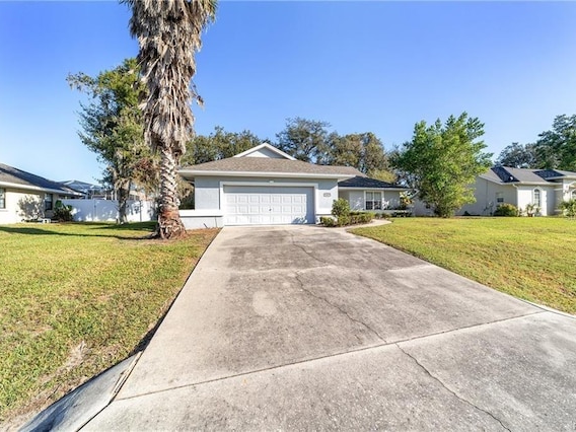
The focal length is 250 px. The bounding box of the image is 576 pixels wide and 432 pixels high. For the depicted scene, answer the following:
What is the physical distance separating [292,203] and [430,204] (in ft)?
41.3

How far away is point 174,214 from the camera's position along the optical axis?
31.8 ft

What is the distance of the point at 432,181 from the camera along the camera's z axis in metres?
18.8

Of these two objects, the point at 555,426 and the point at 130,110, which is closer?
the point at 555,426

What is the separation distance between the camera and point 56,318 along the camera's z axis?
3.80 meters

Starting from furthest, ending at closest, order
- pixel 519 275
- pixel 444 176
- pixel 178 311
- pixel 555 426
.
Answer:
pixel 444 176 > pixel 519 275 > pixel 178 311 > pixel 555 426

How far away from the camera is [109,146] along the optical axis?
19340 mm

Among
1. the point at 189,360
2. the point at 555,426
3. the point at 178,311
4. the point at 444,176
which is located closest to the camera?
the point at 555,426

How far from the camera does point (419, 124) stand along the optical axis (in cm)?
1956

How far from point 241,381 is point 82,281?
434cm

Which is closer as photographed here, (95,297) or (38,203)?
(95,297)

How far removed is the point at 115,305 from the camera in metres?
4.22

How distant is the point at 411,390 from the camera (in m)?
2.38

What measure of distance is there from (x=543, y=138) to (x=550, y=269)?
48548 mm

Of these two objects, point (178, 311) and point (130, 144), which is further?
point (130, 144)

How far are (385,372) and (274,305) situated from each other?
6.82 ft

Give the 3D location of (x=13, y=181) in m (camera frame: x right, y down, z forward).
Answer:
(-18.68, -2.38, 18.22)

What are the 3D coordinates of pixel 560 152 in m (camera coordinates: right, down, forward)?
(39.91, -9.25, 35.50)

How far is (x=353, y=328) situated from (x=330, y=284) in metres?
1.64

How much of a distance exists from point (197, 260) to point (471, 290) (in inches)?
253

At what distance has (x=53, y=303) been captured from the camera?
4.20m

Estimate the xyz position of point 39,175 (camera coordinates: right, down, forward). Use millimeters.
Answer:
(-22807, -3672, 24420)

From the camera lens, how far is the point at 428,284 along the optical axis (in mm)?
5192
